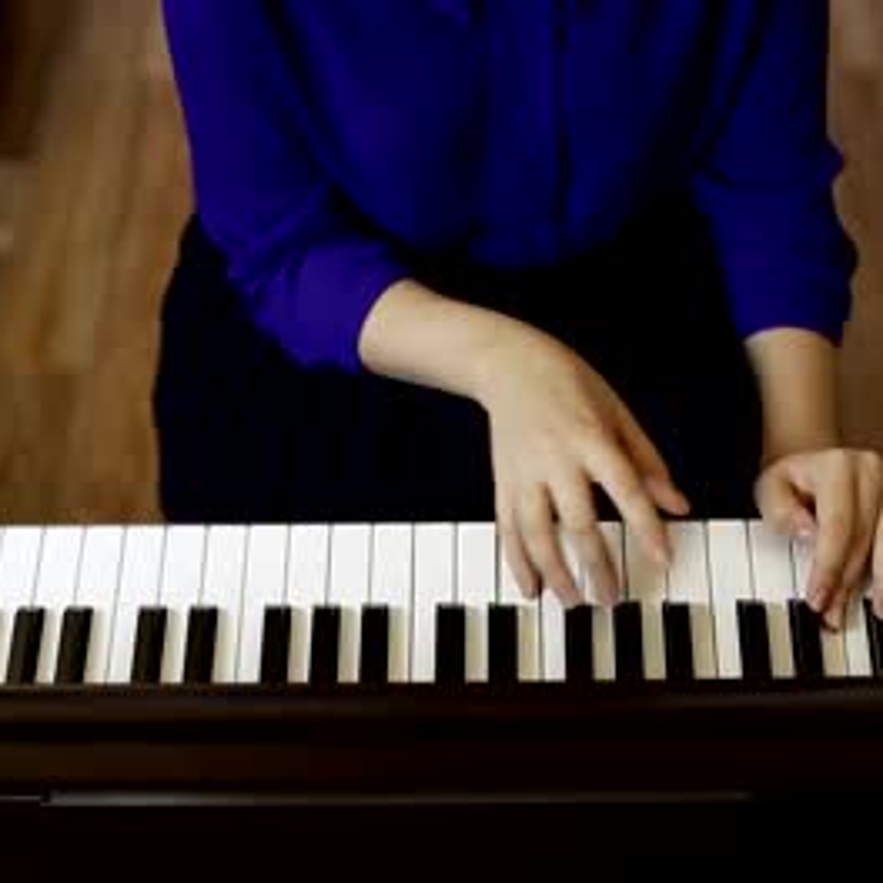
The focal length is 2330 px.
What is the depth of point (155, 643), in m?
1.344
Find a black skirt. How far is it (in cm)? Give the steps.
Location: (423, 433)
Edge pixels: (155, 426), (744, 359)
Size in pixels = sqrt((744 - 155)**2 + (426 - 359)**2) = 593 px
Actual size ~ 40.3 cm
Depth = focal length * actual size / size in pixels = 2330 * 40.3 / 593 = 158.3 cm
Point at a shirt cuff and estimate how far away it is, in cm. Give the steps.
Location: (329, 302)
Edge pixels: (285, 349), (382, 245)
Size in pixels = sqrt((382 - 285)**2 + (349 - 245)**2) = 142 px
Actual size ~ 9.0 cm
Depth = focal length * actual size / size in pixels = 2330 * 9.0 / 142 = 147.7 cm
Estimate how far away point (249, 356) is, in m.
1.611
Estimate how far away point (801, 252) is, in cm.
155.5
